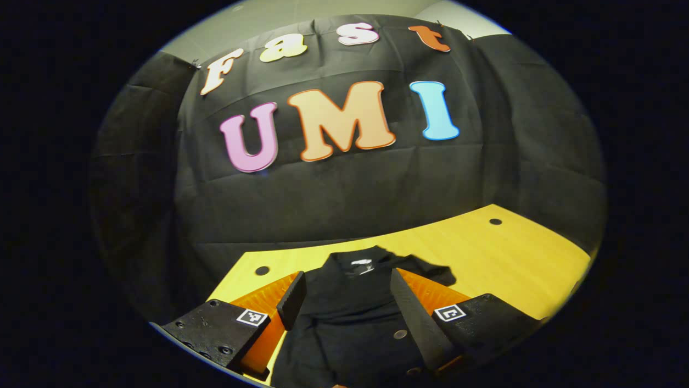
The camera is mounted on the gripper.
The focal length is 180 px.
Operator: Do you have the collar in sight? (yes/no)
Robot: yes
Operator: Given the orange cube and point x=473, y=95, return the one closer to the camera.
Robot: no orange cube in this image
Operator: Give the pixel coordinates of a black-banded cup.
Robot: not found
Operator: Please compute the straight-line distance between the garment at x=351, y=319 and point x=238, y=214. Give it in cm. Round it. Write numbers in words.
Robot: sixty-four centimetres
